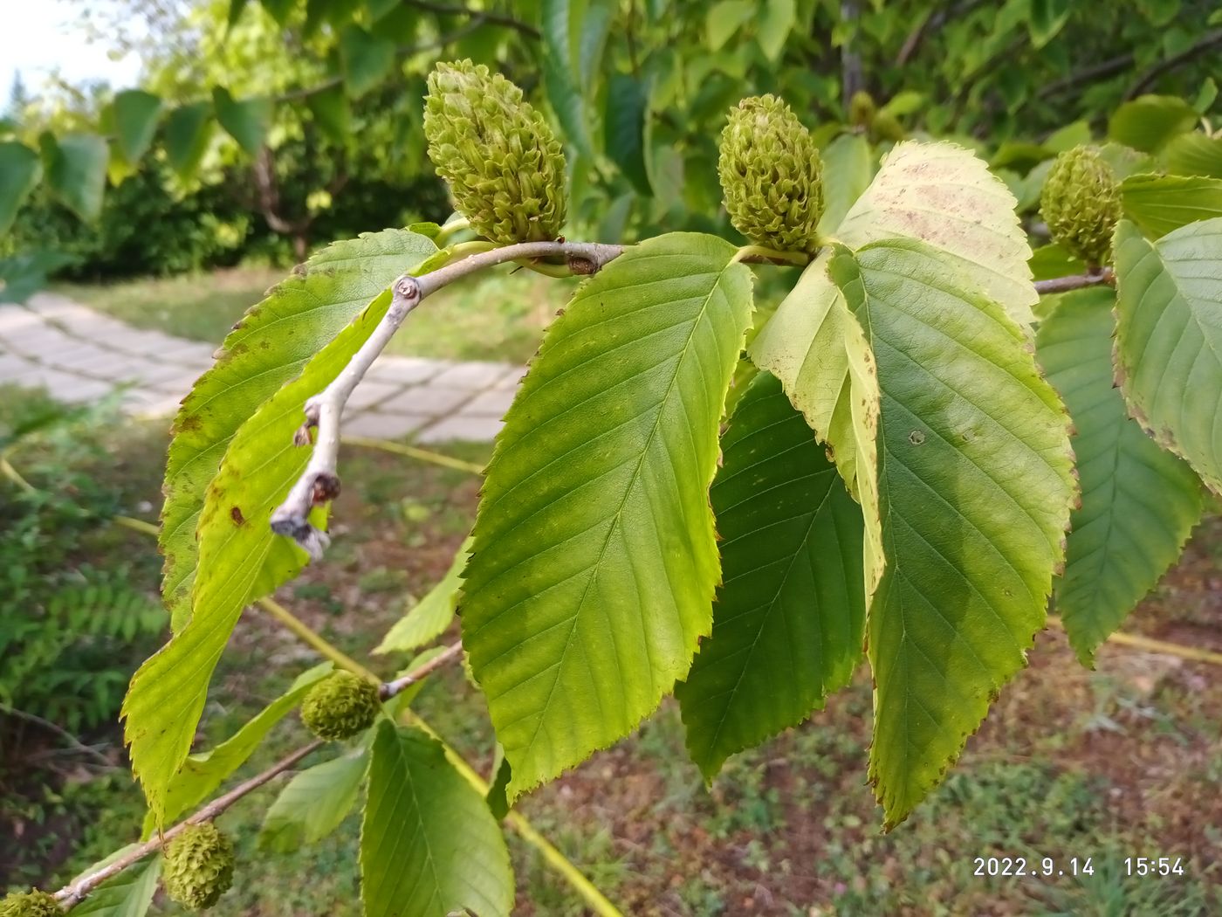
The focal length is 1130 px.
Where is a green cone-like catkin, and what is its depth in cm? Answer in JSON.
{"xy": [495, 153], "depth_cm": 17.3}
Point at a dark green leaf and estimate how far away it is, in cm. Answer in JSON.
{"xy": [773, 582], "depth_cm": 20.1}
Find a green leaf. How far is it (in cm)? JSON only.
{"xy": [955, 509], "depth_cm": 16.3}
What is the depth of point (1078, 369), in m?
0.232
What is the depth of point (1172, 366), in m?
0.204
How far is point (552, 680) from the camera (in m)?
0.172
